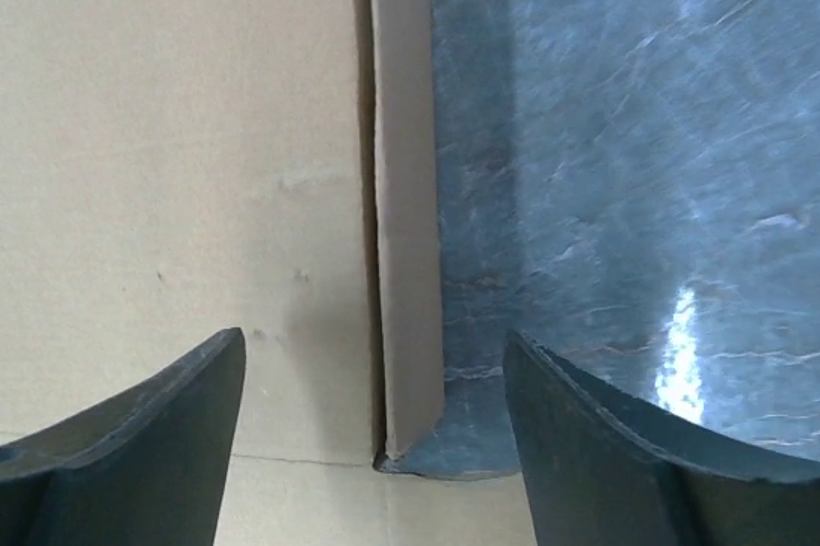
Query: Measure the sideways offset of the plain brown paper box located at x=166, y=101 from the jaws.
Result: 6.2 cm left
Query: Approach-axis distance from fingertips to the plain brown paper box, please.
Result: 7.1 cm
